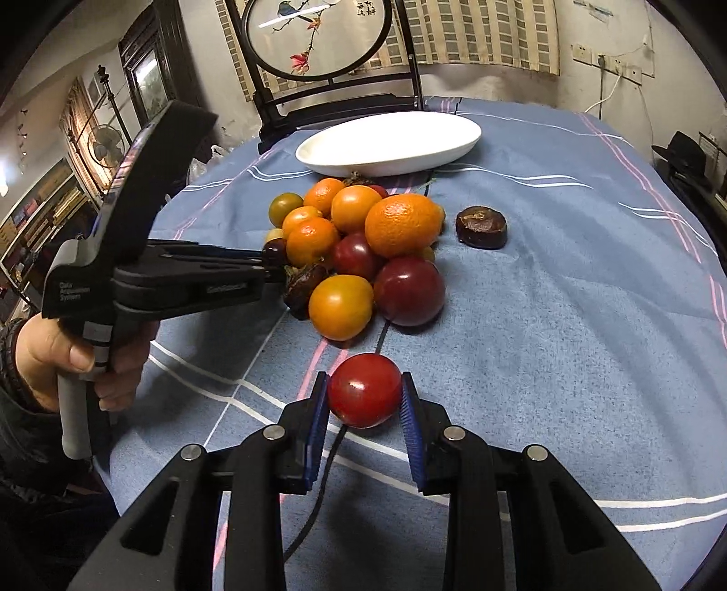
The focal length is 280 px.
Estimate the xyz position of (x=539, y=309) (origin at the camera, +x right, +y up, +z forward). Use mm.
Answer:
(106, 0, 147)

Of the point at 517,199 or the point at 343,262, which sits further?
the point at 517,199

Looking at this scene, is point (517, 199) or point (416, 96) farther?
point (416, 96)

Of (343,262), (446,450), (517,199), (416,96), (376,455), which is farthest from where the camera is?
(416,96)

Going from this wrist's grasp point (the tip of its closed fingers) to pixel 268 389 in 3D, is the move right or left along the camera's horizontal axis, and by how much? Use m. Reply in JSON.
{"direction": "left", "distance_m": 0.059}

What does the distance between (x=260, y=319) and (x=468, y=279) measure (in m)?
0.15

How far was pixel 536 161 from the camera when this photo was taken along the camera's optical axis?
0.883ft

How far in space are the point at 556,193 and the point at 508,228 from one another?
9.8 centimetres

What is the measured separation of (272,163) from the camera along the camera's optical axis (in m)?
0.41

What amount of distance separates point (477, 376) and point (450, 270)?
0.08m

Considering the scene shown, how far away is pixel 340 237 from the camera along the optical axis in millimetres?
198

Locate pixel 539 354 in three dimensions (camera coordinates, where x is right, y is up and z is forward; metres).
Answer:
(0.097, -0.025, 0.133)

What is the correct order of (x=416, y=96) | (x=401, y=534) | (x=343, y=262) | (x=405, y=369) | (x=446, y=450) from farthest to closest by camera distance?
(x=416, y=96), (x=343, y=262), (x=405, y=369), (x=401, y=534), (x=446, y=450)

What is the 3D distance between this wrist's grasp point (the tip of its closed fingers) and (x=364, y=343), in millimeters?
39

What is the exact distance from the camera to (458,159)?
296 millimetres

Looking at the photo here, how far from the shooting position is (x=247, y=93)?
100.0 centimetres

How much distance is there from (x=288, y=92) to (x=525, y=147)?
1.19m

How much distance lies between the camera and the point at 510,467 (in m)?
0.06

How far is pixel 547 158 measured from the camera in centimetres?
27.9

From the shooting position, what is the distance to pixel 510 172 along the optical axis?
0.859ft

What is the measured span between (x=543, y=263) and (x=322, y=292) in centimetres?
14.9

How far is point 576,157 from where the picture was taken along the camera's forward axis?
27.6 centimetres

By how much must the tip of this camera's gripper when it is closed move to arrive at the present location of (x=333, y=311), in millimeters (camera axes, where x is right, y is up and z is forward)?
(-18, 35, 21)

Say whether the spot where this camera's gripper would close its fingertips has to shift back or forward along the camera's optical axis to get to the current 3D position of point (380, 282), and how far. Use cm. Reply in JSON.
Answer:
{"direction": "forward", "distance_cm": 2.3}

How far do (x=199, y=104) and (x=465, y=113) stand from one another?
1552 millimetres

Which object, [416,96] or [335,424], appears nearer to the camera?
[335,424]

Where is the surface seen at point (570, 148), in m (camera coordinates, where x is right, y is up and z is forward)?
(0.323, 0.252, 0.294)
